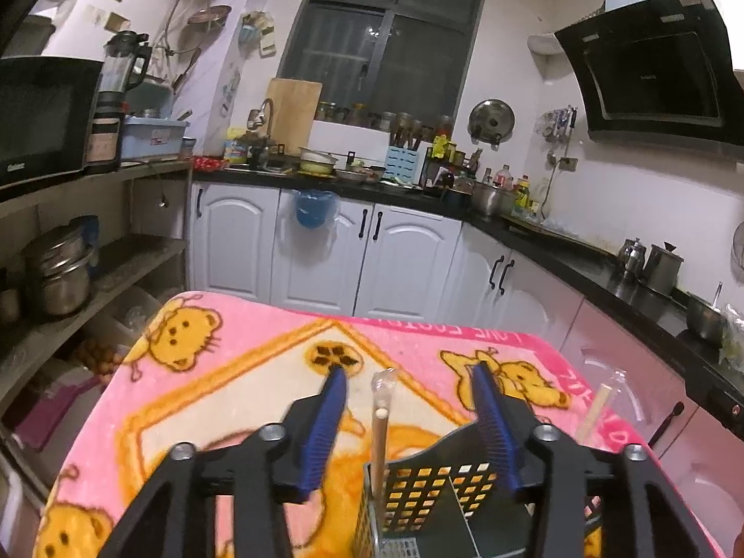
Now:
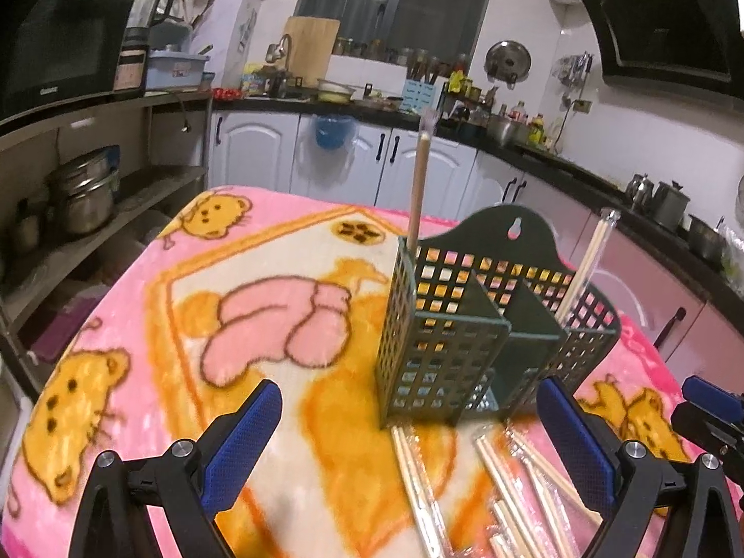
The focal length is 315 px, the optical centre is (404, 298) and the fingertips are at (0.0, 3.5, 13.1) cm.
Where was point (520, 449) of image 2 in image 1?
out of view
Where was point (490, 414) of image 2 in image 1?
out of view
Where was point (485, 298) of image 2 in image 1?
[456, 505]
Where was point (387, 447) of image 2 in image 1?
out of view
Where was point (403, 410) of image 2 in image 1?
out of view
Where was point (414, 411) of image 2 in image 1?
out of view
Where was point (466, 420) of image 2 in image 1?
out of view
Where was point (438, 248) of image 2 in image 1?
[410, 468]
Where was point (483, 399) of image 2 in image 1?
out of view
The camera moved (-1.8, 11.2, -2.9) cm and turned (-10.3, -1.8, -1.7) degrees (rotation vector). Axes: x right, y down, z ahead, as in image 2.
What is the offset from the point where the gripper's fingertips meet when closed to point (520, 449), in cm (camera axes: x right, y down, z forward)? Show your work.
Match in image 1: out of view, so can't triangulate
Depth ≈ 22.5 cm
Right of the camera ≈ 9.6 cm
Down from the camera ≈ 12.3 cm
From the fingertips = (right, down, depth) - fingertips = (9.6, 12.3, 22.5) - (0.0, 3.5, 13.1) = (9.6, 8.8, 9.4) cm
Is that point where the fingertips would close? no
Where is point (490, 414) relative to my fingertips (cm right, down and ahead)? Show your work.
Match in image 1: out of view, so can't triangulate
Depth ≈ 24.5 cm
Right of the camera ≈ 7.2 cm
Down from the camera ≈ 9.7 cm
From the fingertips = (right, down, depth) - fingertips = (7.2, 9.7, 24.5) - (0.0, 3.5, 13.1) = (7.2, 6.2, 11.4) cm
Is that point where the fingertips would close? no
